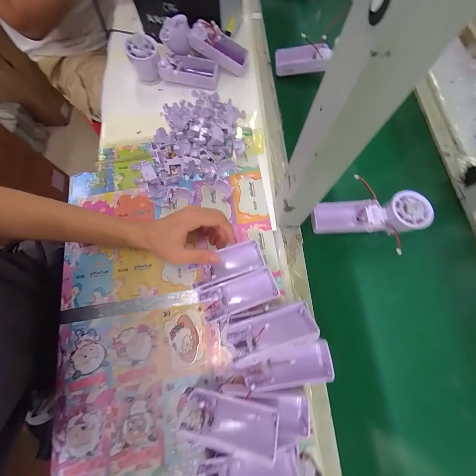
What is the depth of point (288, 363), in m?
0.264
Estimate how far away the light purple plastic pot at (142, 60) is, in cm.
42.0
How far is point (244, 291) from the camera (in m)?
0.290
